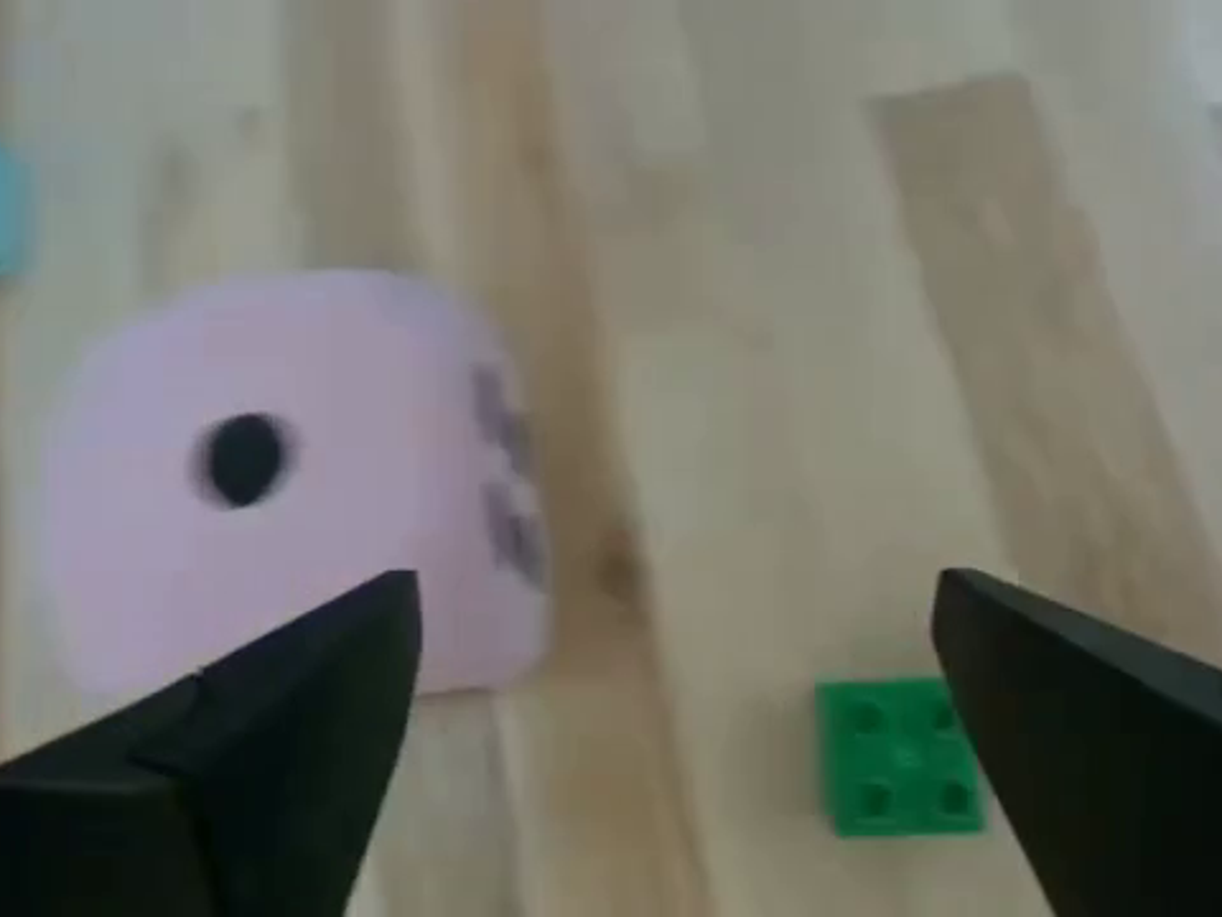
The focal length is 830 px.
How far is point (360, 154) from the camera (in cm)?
25.0
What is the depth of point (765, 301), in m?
0.225
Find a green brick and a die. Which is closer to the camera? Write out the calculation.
Green brick: pixel (897, 755), depth ≈ 17.1 cm
Die: pixel (283, 472), depth ≈ 13.8 cm
Comparison: 13.8 < 17.1
Closer: die
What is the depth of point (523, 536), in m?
0.179
